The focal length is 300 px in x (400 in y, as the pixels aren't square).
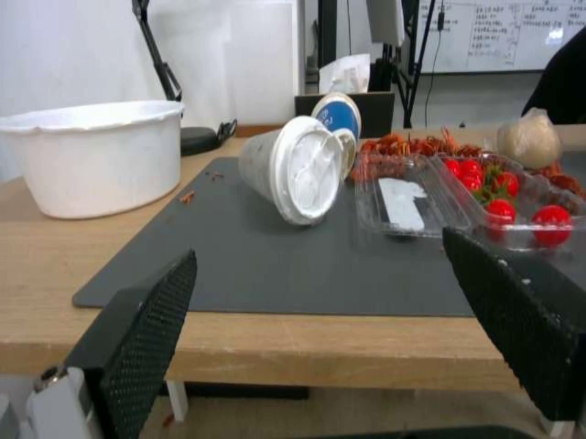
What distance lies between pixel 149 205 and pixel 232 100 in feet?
1.395

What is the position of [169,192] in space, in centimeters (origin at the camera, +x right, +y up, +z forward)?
(-18.7, 3.4, 45.0)

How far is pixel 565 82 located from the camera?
4.948ft

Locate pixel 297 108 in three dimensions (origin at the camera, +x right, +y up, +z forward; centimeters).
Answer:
(1.3, 19.7, 68.5)

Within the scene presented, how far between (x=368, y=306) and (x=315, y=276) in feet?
0.175

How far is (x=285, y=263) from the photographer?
27.8 cm

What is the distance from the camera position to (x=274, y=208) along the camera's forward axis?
38.2 cm

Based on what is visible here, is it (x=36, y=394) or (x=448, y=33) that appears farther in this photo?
(x=448, y=33)

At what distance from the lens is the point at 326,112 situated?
487 mm

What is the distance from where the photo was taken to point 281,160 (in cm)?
29.6

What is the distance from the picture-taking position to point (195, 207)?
1.314ft

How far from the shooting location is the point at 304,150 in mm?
308

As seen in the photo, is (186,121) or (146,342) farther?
(186,121)

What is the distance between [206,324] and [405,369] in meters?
0.140

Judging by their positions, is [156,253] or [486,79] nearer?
[156,253]

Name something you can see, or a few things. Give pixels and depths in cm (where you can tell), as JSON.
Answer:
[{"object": "tipped blue-and-white paper cup", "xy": [339, 116], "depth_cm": 48.2}, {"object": "clear white-lidded cup", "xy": [300, 171]}]

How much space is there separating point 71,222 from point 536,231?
0.520m

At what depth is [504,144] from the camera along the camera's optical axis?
477mm
